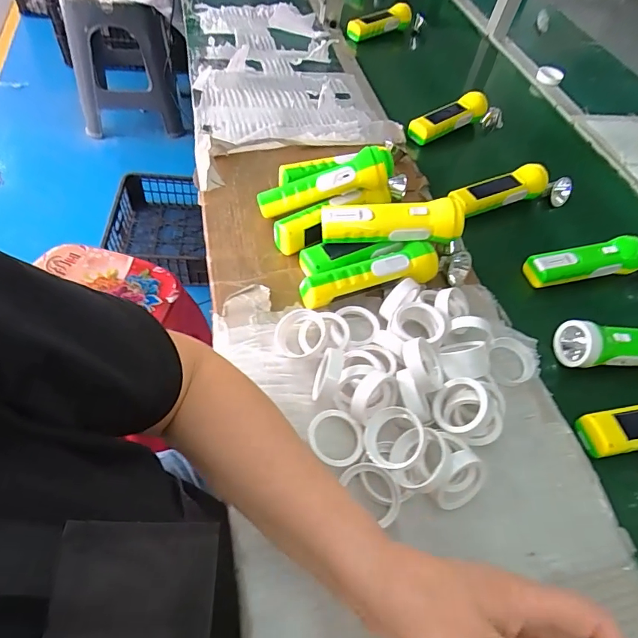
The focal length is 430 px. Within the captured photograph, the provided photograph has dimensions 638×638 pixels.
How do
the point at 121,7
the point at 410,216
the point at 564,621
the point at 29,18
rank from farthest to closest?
the point at 29,18
the point at 121,7
the point at 410,216
the point at 564,621

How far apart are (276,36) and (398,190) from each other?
438 millimetres

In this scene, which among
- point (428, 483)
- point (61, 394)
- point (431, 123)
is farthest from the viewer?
point (431, 123)

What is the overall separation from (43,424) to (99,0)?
4.462 ft

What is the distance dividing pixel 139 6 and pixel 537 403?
1350mm

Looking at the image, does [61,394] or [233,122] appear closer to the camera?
[61,394]

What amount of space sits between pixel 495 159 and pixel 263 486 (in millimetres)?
869

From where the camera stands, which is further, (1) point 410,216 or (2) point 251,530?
(1) point 410,216

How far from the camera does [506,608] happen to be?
22.1 cm

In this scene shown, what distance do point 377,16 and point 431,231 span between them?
0.547 m

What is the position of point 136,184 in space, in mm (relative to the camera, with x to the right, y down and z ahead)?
(-604, -446, 1423)

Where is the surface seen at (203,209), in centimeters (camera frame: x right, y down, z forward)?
(-15.2, -14.5, 56.8)

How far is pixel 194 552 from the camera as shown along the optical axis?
236 mm

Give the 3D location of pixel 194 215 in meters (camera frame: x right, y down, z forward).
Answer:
(-0.456, -0.377, 1.570)

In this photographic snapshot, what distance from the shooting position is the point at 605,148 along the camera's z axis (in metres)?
0.666

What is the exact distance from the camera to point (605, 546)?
1.191 ft

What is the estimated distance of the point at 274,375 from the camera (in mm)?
430

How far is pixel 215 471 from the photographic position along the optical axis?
0.305m

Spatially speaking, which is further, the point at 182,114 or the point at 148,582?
the point at 182,114

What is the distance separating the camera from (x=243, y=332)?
0.459 m

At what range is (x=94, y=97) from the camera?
1.353m

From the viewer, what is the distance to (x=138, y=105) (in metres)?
1.524

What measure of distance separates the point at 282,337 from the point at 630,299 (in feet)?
1.501
